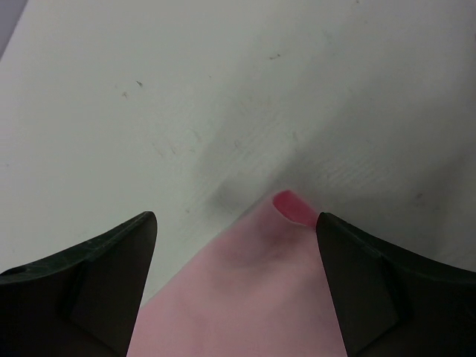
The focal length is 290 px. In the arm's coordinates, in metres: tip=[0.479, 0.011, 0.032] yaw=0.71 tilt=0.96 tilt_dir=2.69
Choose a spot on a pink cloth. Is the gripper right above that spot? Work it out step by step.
Pink cloth: at (250, 297)
Where the gripper would land: (249, 209)
Offset right in the image ≈ 0.002 m
Offset up in the image ≈ -0.050 m
Image right, in the arm's axes = (cos(yaw), sin(yaw)) = (cos(0.71), sin(0.71)) = (0.758, 0.652)
Image up, in the arm's axes = (-sin(yaw), cos(yaw)) = (-0.652, 0.758)
Move = offset right * image right + offset up * image up = 0.002 * (0.758, 0.652) + (-0.050) * (-0.652, 0.758) = (0.034, -0.037) m
New position = tip + move = (0.479, 0.011) + (0.034, -0.037) = (0.513, -0.026) m
Length of the move = sqrt(0.034^2 + (-0.037)^2) = 0.050 m
Lined up (within 0.02 m)? 0.050 >= 0.02, so no
